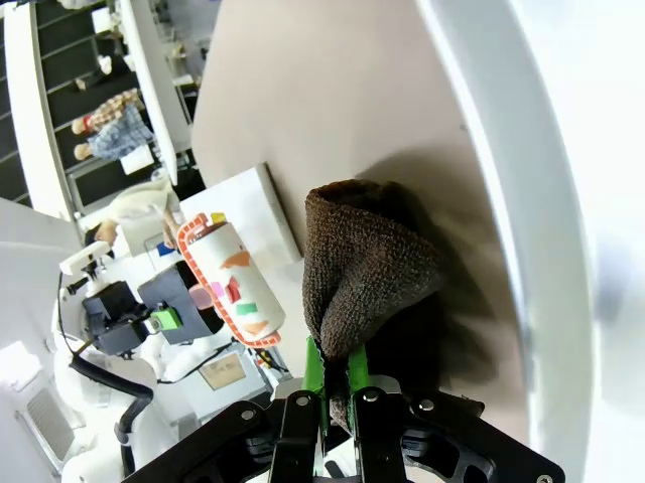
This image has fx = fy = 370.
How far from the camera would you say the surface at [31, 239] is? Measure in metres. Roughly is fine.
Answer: 3.21 m
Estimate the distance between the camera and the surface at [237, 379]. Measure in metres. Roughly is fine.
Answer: 3.11 m
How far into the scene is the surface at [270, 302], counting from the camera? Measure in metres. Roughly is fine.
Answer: 0.32 m
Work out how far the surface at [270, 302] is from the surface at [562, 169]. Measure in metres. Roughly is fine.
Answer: 0.26 m
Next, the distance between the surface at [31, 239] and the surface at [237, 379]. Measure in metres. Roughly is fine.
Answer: 2.81 m
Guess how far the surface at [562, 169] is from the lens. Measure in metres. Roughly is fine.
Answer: 0.10 m
